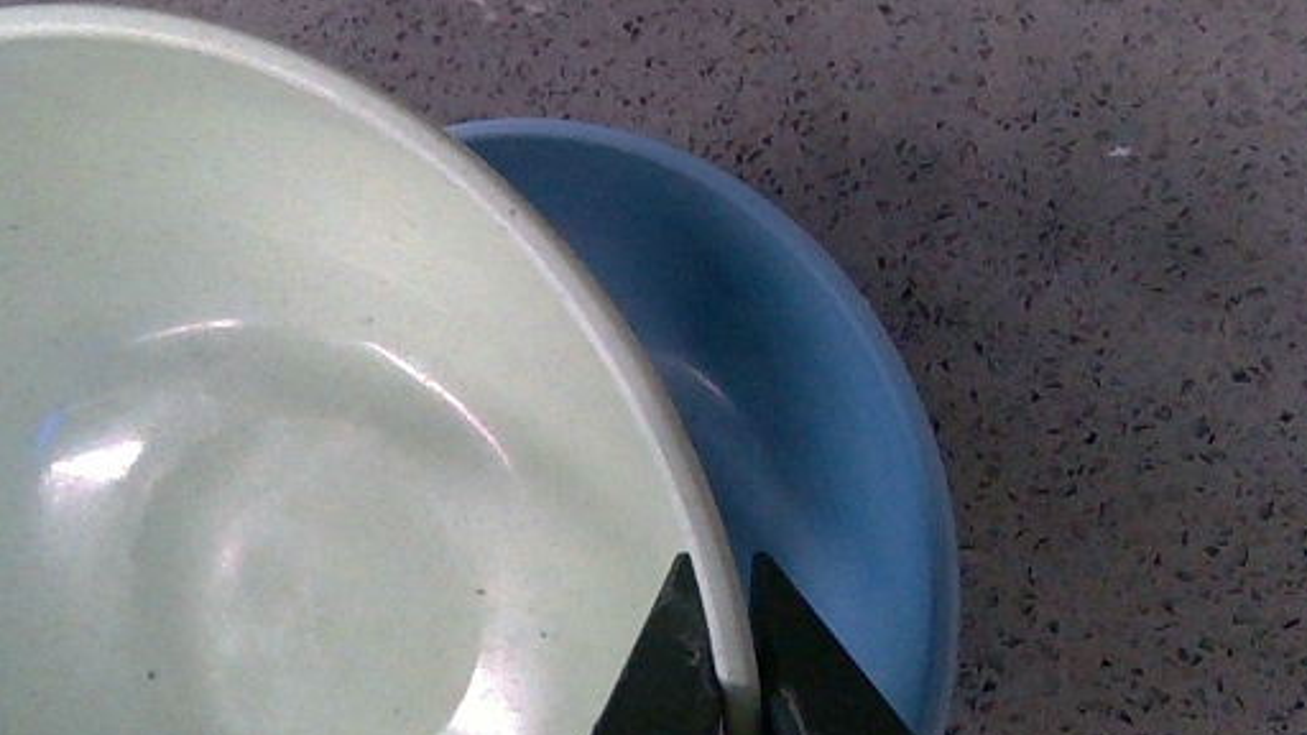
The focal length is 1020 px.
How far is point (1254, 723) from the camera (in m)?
0.161
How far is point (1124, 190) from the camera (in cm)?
18.1
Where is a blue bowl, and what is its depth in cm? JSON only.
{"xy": [731, 253], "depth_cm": 14.8}
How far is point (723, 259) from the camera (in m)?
0.151
